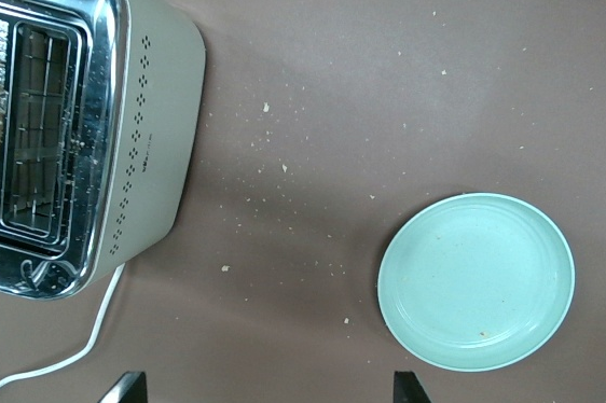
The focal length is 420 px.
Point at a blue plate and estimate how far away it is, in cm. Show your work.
Location: (478, 274)
Edges: (379, 282), (574, 282)
Size in the image = 574 - 379 = 195 px
Physical size ≈ 19.8 cm
Distance from the camera = focal length · physical size / size in the image = 420 · 19.8 / 195 = 42.6 cm
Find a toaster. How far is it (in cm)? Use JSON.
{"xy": [101, 64], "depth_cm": 26.0}
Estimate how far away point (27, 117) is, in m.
0.290
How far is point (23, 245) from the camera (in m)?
0.296
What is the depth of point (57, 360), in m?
0.533
